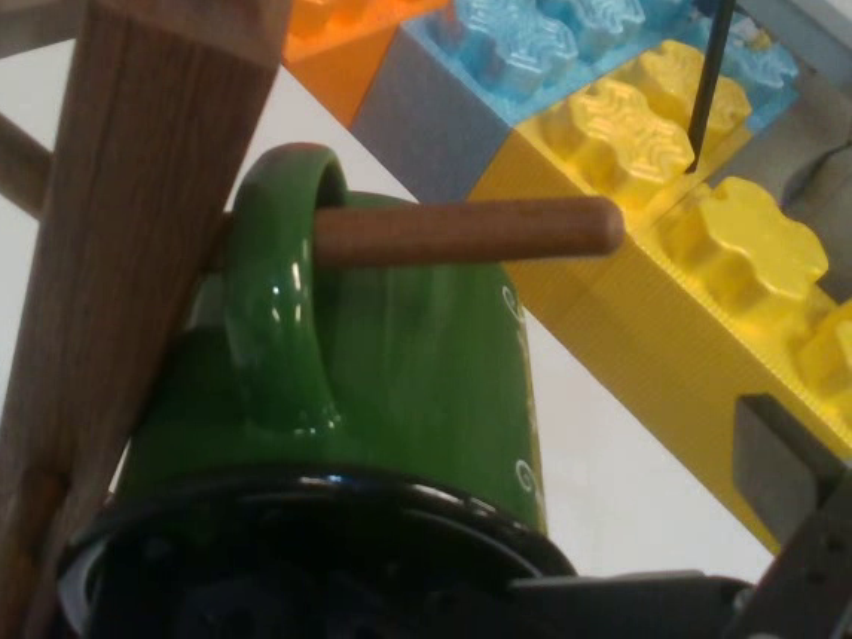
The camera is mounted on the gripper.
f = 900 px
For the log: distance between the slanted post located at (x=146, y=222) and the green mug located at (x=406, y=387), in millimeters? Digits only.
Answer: 48
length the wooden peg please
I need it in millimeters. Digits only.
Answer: 44
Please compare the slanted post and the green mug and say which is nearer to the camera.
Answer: slanted post
